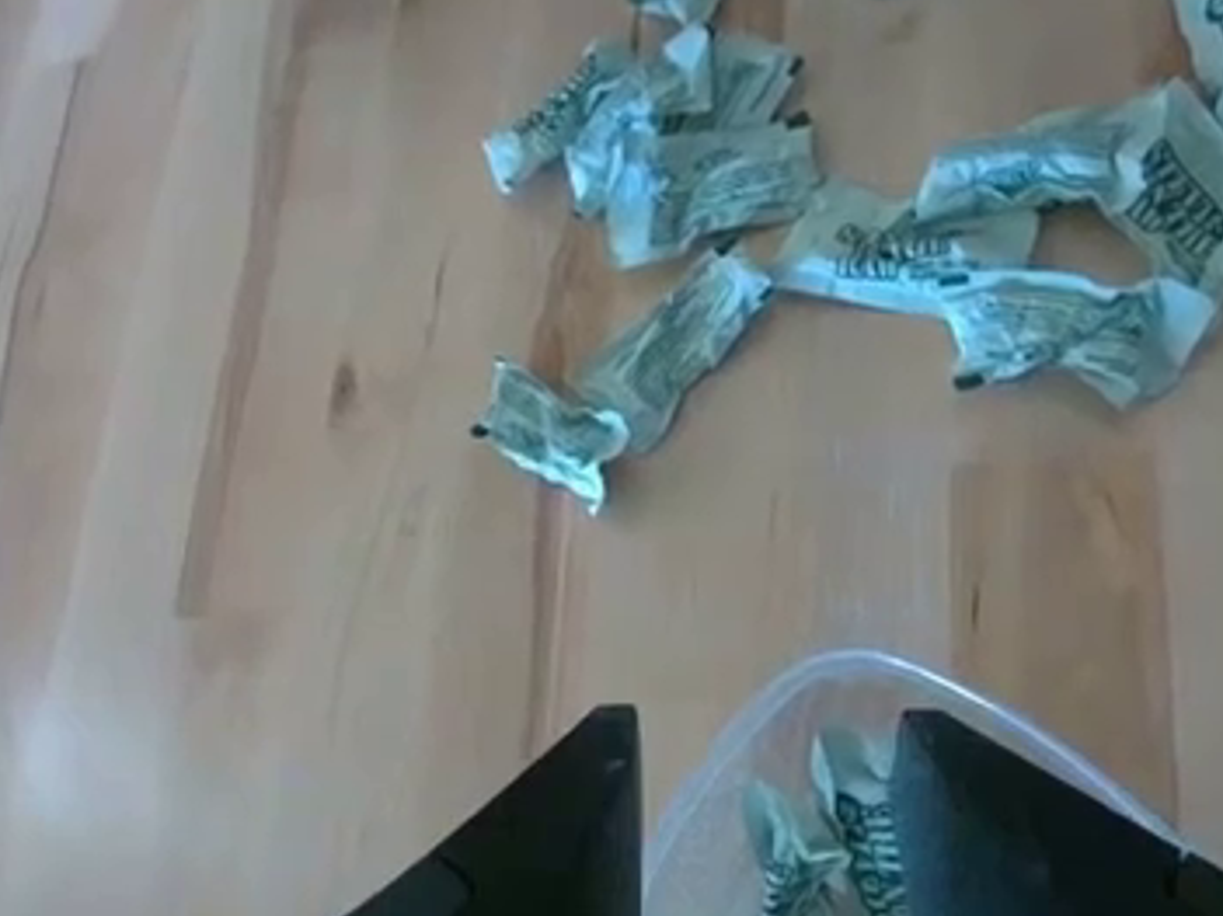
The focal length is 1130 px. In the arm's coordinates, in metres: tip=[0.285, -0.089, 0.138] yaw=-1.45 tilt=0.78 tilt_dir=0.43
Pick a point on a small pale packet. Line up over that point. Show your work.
Small pale packet: pixel (555, 433)
Spot straight below the gripper: (914, 892)
Offset right in the image ≈ -0.078 m
Offset up in the image ≈ 0.113 m
Image right, in the arm's axes = (cos(yaw), sin(yaw)) = (cos(-1.45), sin(-1.45)) = (0.121, -0.993)
Image up, in the arm's axes = (-sin(yaw), cos(yaw)) = (0.993, 0.121)
Move = offset right × image right + offset up × image up = -0.078 × (0.121, -0.993) + 0.113 × (0.993, 0.121) = (0.103, 0.091) m
Goal = tip + move = (0.285, -0.089) + (0.103, 0.091) = (0.388, 0.002) m
Distance to move = √(0.103² + 0.091²) = 0.137 m
Lined up before moving (within 0.02 m)? 0.137 ≥ 0.02, so no
